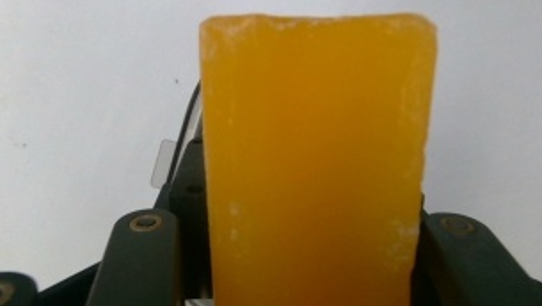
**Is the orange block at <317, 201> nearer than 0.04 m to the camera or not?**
no

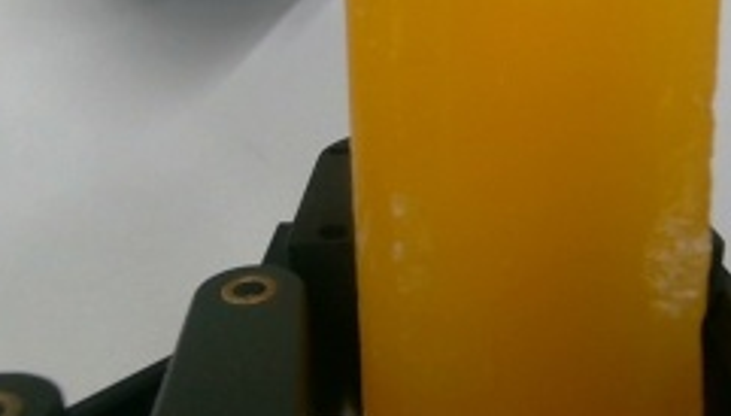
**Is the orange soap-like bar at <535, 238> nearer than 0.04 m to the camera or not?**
no

